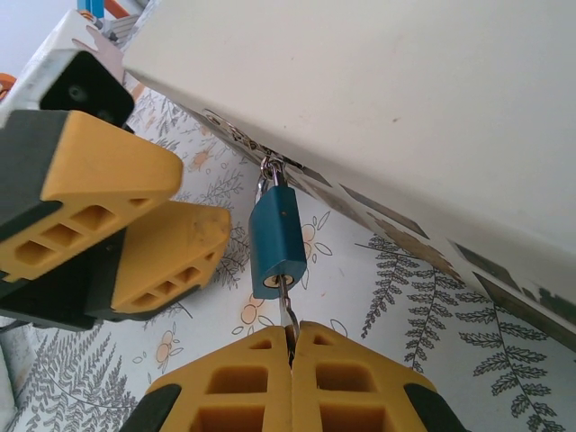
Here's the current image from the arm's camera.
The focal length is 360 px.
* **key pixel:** (286, 307)
